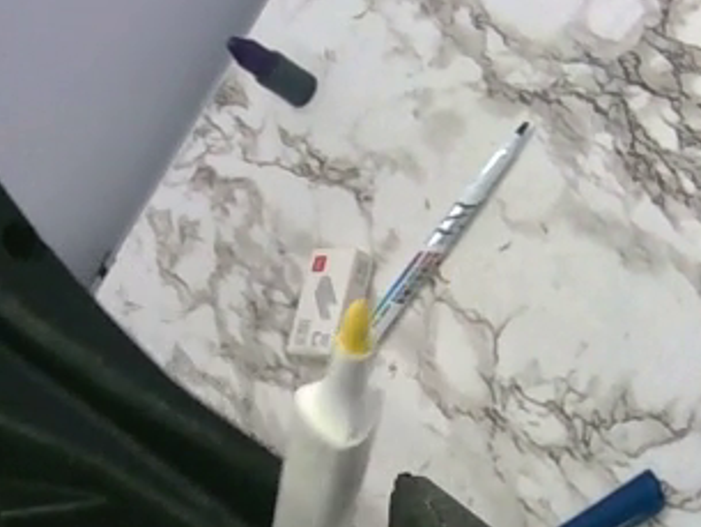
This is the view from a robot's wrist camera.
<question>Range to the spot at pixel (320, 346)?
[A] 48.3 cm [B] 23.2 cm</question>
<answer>A</answer>
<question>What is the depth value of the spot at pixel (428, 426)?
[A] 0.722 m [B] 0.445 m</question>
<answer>B</answer>
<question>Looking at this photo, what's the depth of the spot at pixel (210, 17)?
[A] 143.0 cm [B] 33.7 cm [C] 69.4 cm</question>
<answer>C</answer>
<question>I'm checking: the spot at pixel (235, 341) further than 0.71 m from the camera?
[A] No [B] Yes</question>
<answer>A</answer>
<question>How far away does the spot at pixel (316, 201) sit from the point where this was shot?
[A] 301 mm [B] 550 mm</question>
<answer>B</answer>
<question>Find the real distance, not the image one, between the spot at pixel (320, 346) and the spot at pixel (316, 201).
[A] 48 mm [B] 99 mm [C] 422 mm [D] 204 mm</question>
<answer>B</answer>
